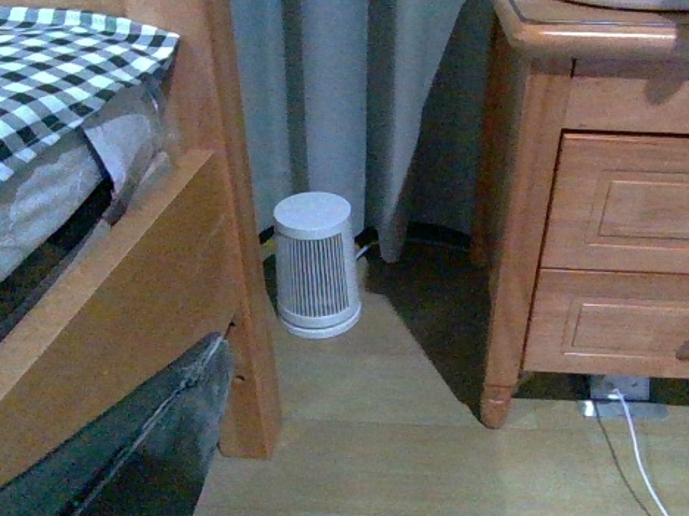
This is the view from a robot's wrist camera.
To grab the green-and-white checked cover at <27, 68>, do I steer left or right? Left.
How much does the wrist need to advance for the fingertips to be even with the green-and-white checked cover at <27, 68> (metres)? 0.266 metres.
